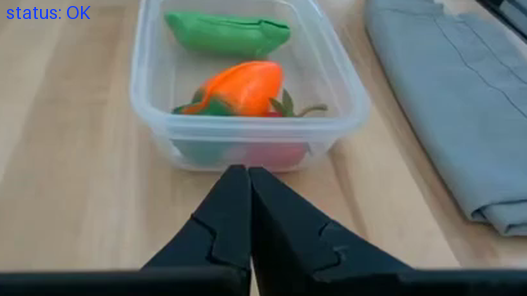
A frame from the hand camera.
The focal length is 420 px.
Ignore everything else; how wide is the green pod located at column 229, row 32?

1.2 inches.

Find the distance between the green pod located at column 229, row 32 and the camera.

12.1 inches.

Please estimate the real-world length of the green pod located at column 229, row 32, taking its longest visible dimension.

3.4 inches.

